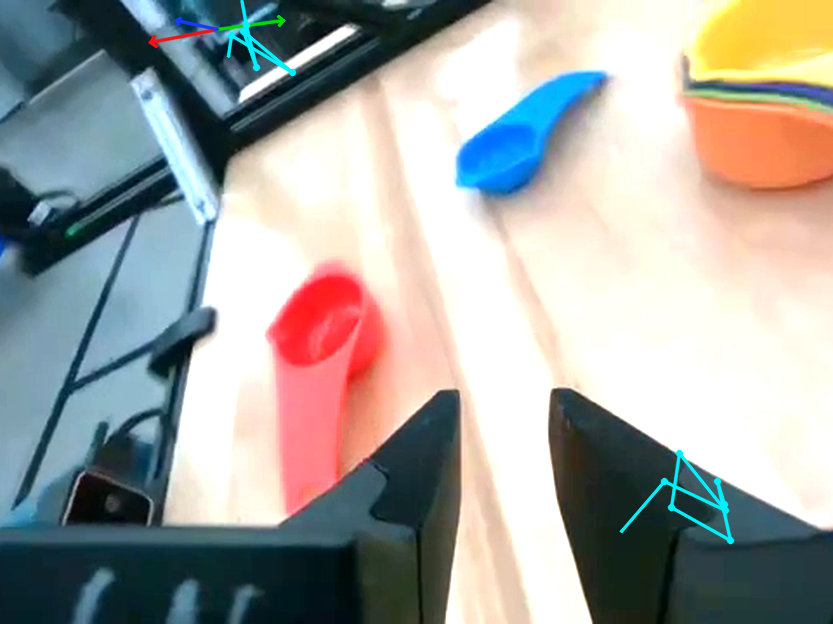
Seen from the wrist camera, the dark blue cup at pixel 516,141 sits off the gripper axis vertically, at 1.4 in up.
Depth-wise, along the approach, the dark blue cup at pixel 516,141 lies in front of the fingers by 10.2 in.
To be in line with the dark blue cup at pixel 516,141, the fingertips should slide 1.2 in right.
